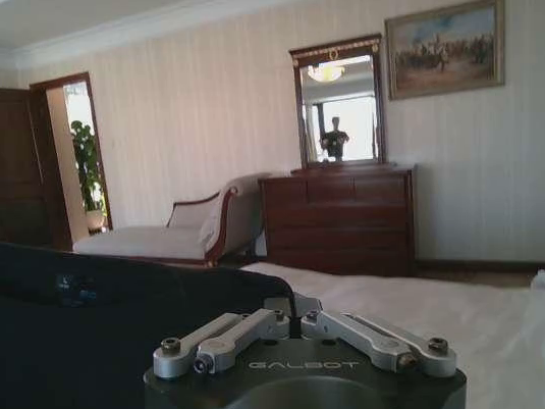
Question: hey which is further back, point <431, 310> or point <536, 99>
Answer: Point <536, 99>

Question: How far off is point <95, 243> from whoever took this picture?
Answer: 12.0 feet

Question: How far does the camera sit from point <260, 129>?
Answer: 11.7 feet

Question: Depth reading at point <291, 150>?
Answer: 11.4 feet

Question: Which object, point <543, 278> or point <379, 112>, has more distance to the camera?
Answer: Point <379, 112>

